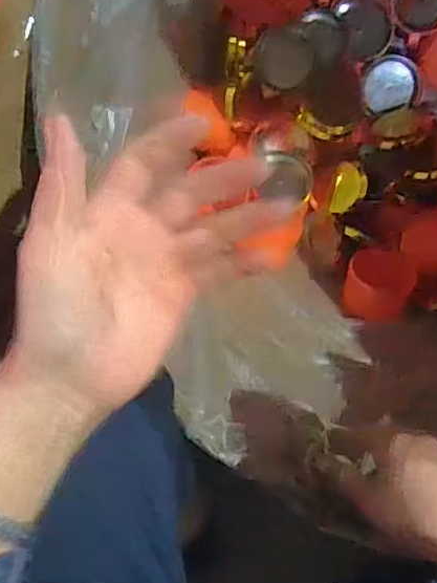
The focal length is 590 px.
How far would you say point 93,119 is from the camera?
464mm

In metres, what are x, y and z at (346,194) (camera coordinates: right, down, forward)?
(0.183, -0.139, 0.855)

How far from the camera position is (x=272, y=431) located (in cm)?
59.8

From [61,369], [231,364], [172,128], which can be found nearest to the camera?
[61,369]

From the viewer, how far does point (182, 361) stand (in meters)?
0.586

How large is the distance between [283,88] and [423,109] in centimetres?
21.2

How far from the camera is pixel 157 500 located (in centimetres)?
41.6

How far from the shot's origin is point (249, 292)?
78.5 cm

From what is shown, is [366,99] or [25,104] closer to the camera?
[25,104]

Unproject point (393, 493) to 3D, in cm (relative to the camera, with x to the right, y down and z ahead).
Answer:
(12.2, 14.1, 41.4)

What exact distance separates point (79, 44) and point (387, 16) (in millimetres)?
590

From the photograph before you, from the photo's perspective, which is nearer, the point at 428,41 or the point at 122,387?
the point at 122,387

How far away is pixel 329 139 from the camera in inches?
31.16

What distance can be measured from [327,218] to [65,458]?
2.089 feet

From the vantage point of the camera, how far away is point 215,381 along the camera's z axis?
0.601 meters

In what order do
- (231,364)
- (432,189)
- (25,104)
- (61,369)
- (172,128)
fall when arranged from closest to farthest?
(61,369) → (172,128) → (25,104) → (231,364) → (432,189)

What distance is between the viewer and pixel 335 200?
2.864ft

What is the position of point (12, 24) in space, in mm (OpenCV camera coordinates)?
(-132, -170, 380)

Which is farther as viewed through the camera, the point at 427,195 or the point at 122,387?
the point at 427,195

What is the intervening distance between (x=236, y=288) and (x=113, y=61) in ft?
1.241

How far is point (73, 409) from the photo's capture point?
275mm

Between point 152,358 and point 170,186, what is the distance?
91 millimetres

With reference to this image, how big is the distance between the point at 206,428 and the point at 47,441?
0.948ft
